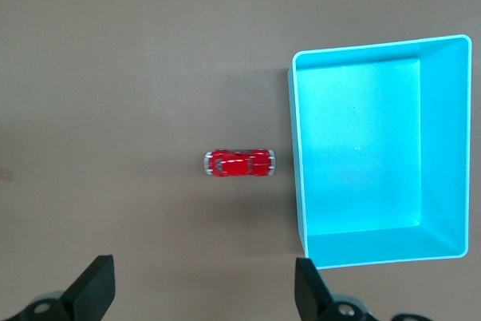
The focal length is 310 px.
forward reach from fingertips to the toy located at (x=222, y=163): 14in
